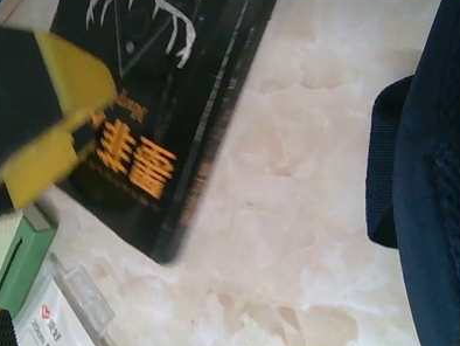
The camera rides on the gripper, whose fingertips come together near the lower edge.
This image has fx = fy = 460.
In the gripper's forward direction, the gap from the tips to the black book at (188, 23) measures 7.0 inches.
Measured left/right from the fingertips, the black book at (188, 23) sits 1.0 inches left.
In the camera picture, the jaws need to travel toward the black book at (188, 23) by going up.
